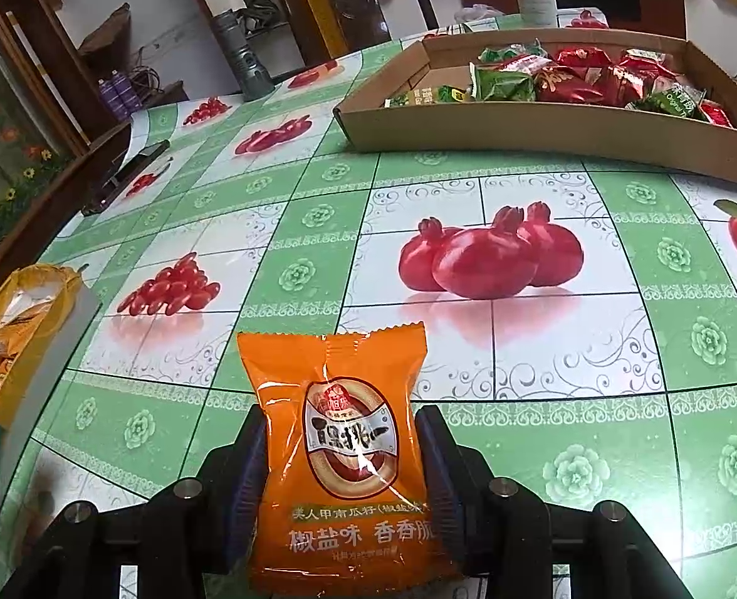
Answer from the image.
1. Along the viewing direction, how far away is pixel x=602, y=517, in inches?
2.4 in
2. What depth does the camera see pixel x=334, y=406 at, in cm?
10.4 cm
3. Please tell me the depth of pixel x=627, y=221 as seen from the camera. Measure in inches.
6.4 in
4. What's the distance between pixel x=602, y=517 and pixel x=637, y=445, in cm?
5.5 cm
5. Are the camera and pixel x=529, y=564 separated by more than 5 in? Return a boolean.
False
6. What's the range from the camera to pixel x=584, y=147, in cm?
19.3 cm
